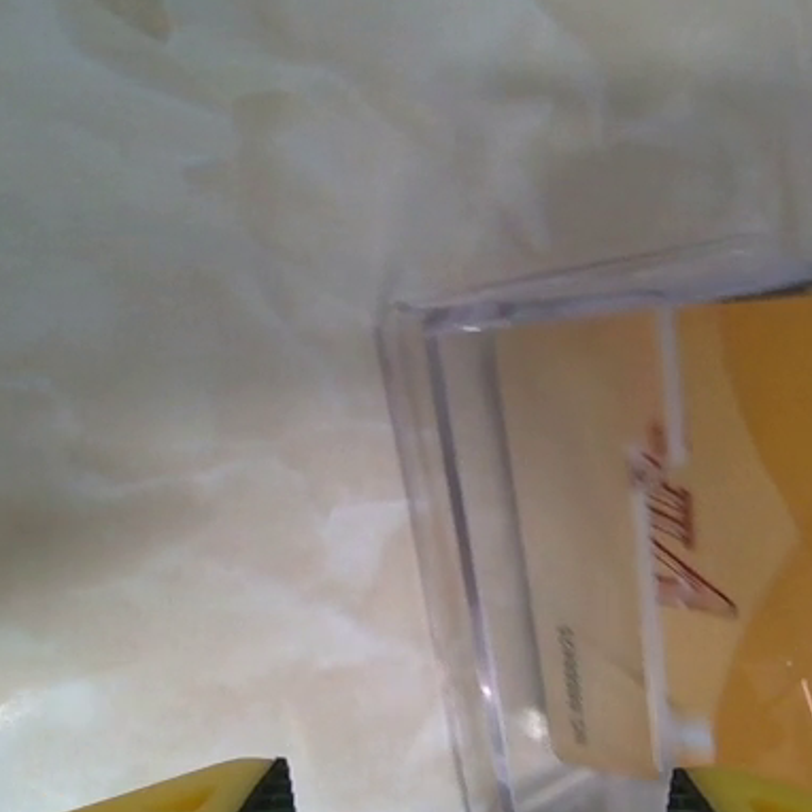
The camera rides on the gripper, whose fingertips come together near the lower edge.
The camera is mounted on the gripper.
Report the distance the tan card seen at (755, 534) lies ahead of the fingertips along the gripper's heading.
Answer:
4.4 cm.
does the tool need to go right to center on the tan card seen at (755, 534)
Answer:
Yep.
